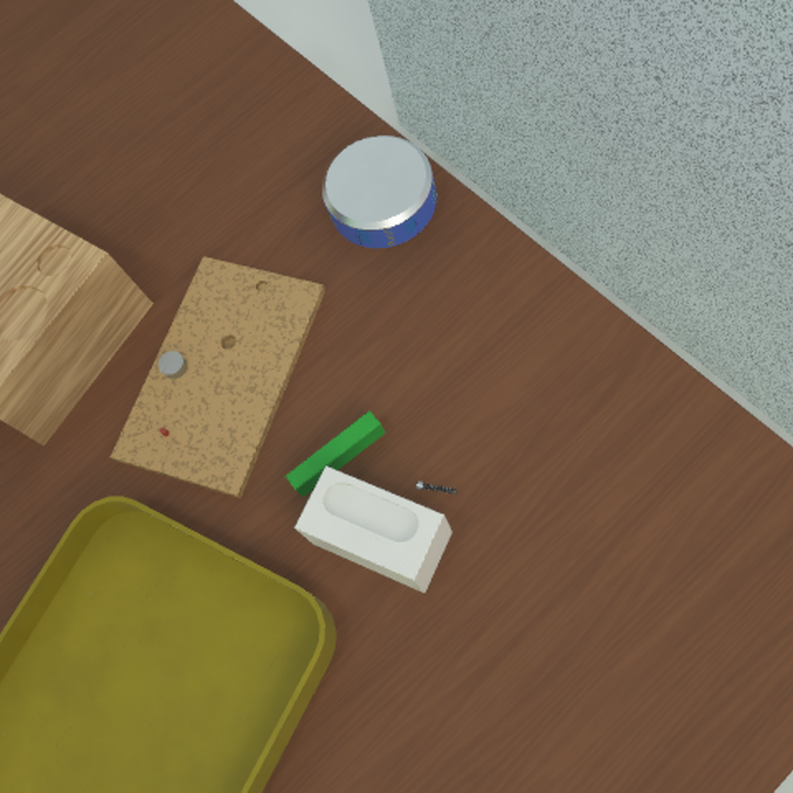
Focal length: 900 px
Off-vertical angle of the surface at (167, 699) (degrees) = 90
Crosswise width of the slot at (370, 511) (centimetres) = 2
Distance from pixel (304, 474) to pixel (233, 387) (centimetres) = 10
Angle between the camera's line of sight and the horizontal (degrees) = 66
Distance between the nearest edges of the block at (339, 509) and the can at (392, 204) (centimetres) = 19
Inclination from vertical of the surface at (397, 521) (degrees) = 90
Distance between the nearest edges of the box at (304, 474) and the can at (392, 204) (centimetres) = 14
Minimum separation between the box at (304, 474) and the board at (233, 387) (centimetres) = 3
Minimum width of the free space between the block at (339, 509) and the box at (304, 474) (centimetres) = 1
